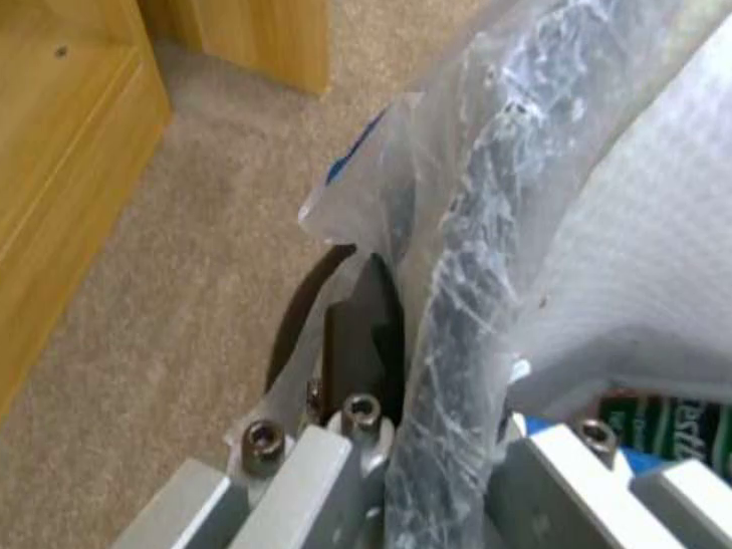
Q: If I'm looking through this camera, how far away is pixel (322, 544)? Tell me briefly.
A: About 7.8 centimeters.
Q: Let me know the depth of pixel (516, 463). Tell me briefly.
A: 9.4 centimeters.
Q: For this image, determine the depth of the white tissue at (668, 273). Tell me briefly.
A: 12.2 centimeters or so.
